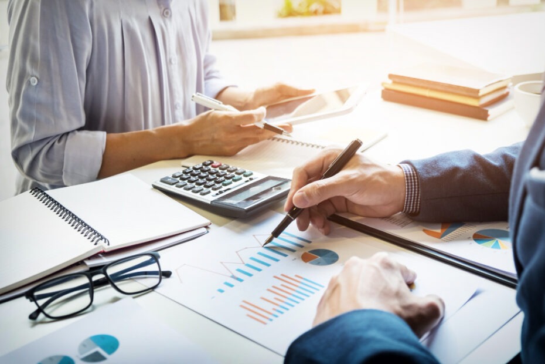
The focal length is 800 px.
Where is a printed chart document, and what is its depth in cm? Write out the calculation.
Pixel: (446, 239)
Edges: (335, 216), (511, 252)
Span in pixels = sqrt((511 - 335)**2 + (252 - 216)**2) = 180 px
Actual span ~ 17.8 cm
Depth = focal length * actual span / span in pixels = 800 * 17.8 / 180 = 79.1 cm
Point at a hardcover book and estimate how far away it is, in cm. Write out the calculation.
Pixel: (449, 104)
Edges: (382, 96), (510, 108)
Span in pixels = sqrt((510 - 382)**2 + (108 - 96)**2) = 129 px
Actual span ~ 19.0 cm
Depth = focal length * actual span / span in pixels = 800 * 19.0 / 129 = 117.8 cm
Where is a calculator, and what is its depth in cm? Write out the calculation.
Pixel: (224, 188)
Edges: (153, 182), (286, 194)
Span in pixels = sqrt((286 - 153)**2 + (194 - 182)**2) = 134 px
Actual span ~ 14.9 cm
Depth = focal length * actual span / span in pixels = 800 * 14.9 / 134 = 89.0 cm
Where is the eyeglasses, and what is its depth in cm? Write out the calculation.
Pixel: (84, 286)
Edges: (28, 316), (170, 270)
Span in pixels = sqrt((170 - 28)**2 + (316 - 270)**2) = 149 px
Actual span ~ 13.7 cm
Depth = focal length * actual span / span in pixels = 800 * 13.7 / 149 = 73.6 cm
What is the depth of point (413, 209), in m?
0.837
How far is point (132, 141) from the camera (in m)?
1.035
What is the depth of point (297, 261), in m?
0.772
